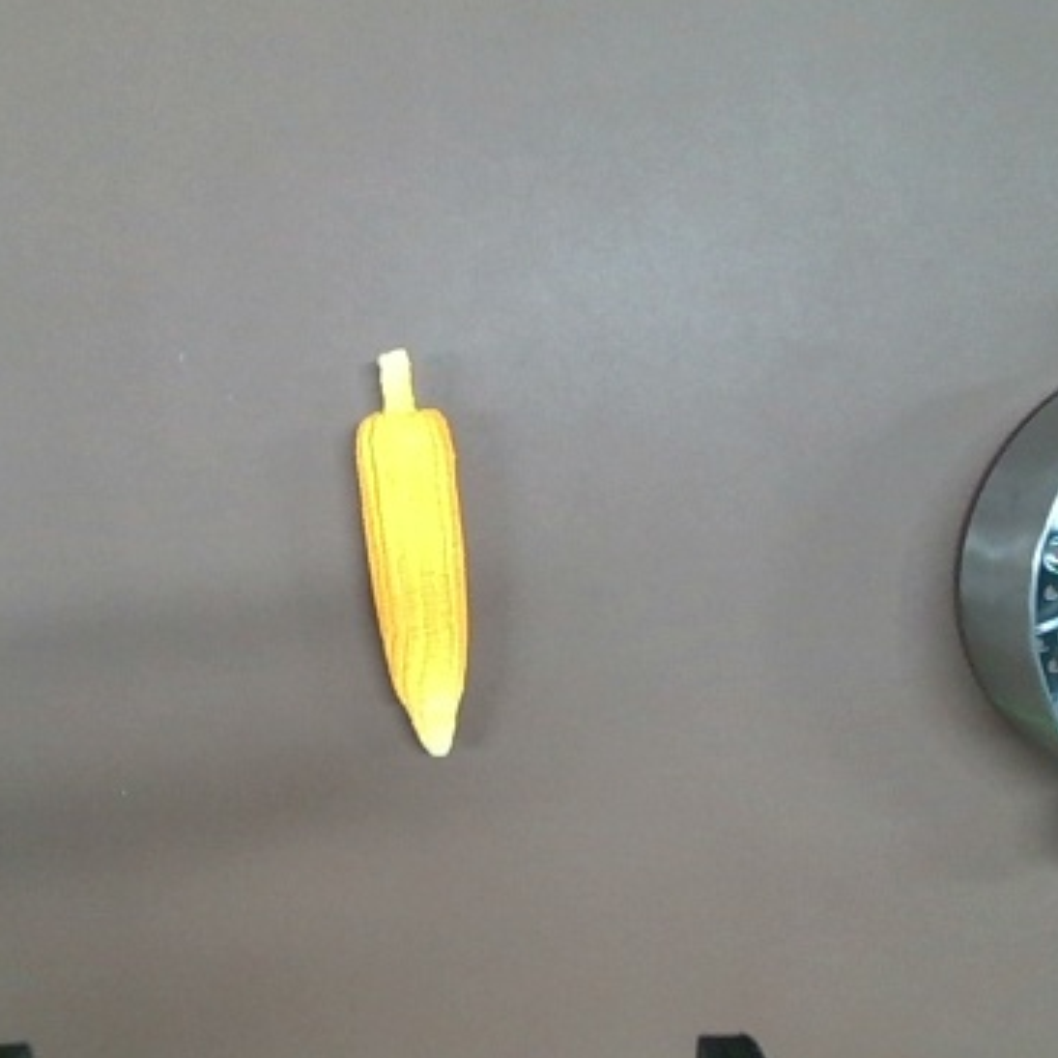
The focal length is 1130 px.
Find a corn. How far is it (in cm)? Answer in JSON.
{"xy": [401, 444], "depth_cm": 54.9}
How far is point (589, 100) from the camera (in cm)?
55.2
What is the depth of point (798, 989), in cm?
64.6
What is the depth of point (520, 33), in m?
0.55
